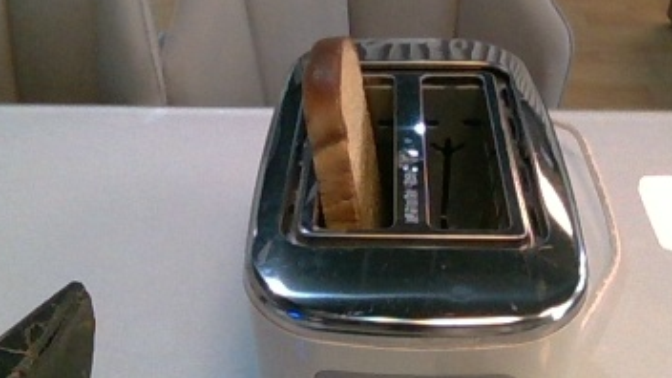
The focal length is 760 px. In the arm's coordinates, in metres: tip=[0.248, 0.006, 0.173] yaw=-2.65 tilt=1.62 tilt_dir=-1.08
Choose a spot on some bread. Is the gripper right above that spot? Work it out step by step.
Bread: at (342, 136)
Going straight down, the gripper lands: below the picture
Offset right in the picture ≈ -0.012 m
Offset up in the picture ≈ 0.243 m
Picture right, in the arm's axes = (cos(yaw), sin(yaw)) = (cos(-2.65), sin(-2.65)) = (-0.882, -0.472)
Picture up, in the arm's axes = (-sin(yaw), cos(yaw)) = (0.472, -0.882)
Move = offset right × picture right + offset up × picture up = -0.012 × (-0.882, -0.472) + 0.243 × (0.472, -0.882) = (0.125, -0.209) m
Goal = tip + move = (0.248, 0.006) + (0.125, -0.209) = (0.373, -0.203) m
Length of the move = √(0.125² + (-0.209)²) = 0.244 m
Lined up (within 0.02 m)? 0.244 ≥ 0.02, so no
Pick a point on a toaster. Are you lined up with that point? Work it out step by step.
Toaster: at (419, 348)
Going straight down, the gripper lands: below the picture
Offset right in the picture ≈ 0.019 m
Offset up in the picture ≈ 0.156 m
Picture right, in the arm's axes = (cos(yaw), sin(yaw)) = (cos(-2.65), sin(-2.65)) = (-0.882, -0.472)
Picture up, in the arm's axes = (-sin(yaw), cos(yaw)) = (0.472, -0.882)
Move = offset right × picture right + offset up × picture up = 0.019 × (-0.882, -0.472) + 0.156 × (0.472, -0.882) = (0.057, -0.147) m
Goal = tip + move = (0.248, 0.006) + (0.057, -0.147) = (0.305, -0.141) m
Length of the move = √(0.057² + (-0.147)²) = 0.158 m
Lined up (within 0.02 m)? 0.158 ≥ 0.02, so no
